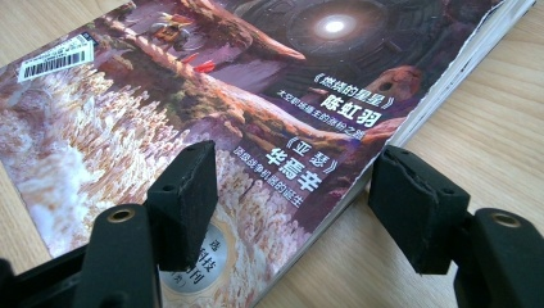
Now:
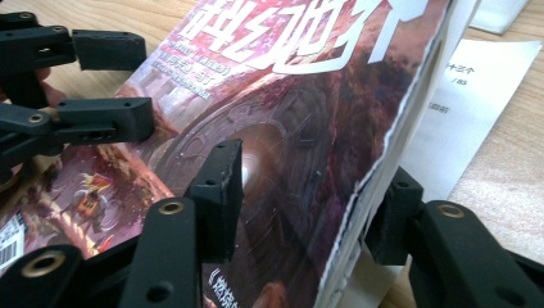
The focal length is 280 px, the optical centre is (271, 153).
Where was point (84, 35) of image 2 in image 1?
out of view
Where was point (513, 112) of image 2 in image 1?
out of view
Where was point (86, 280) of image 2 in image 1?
on the gripper
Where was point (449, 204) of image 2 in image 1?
on the gripper
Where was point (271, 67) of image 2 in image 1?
out of view
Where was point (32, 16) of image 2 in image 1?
out of view
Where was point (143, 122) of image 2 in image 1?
out of view
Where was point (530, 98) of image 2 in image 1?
out of view
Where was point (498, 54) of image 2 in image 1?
out of view
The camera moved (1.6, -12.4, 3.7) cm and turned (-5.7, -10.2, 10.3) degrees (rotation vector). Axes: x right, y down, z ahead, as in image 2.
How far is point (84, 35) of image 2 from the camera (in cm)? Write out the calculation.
Same point in image 1: out of view, so can't triangulate
Depth: about 16.6 cm
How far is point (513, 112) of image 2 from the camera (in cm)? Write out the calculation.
Same point in image 1: out of view, so can't triangulate
Depth: about 10.5 cm
